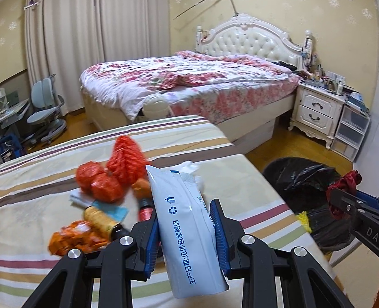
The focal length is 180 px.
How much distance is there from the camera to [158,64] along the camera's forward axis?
148.2 cm

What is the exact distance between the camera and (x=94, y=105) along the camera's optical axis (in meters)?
1.523

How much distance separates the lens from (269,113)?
1.299 meters

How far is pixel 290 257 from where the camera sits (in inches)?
2.33

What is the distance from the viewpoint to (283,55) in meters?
1.714

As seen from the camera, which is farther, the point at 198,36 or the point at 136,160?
the point at 198,36

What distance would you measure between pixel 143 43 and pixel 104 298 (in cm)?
326.6

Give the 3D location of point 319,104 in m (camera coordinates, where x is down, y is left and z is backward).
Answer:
(-0.502, -1.277, -1.349)

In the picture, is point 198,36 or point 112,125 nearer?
point 112,125

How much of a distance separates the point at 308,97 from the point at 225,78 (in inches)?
44.74

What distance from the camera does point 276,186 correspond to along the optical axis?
40.2 centimetres

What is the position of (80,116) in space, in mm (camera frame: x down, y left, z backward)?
(-603, 1661, -2301)

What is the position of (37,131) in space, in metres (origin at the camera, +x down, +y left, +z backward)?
(-0.353, 2.135, -1.803)

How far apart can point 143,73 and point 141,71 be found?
0.053m

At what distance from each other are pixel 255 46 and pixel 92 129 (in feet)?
7.646

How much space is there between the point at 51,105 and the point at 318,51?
339.3 cm

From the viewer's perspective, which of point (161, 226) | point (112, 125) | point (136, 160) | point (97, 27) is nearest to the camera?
point (161, 226)

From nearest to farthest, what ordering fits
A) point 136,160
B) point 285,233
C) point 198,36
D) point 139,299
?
point 139,299, point 285,233, point 136,160, point 198,36

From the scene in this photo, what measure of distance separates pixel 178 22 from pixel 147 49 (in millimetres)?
878

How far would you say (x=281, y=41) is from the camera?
5.400ft

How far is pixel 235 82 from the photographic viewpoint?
0.921 m

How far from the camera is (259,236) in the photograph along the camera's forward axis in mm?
172

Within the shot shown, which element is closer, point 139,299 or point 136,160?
point 139,299
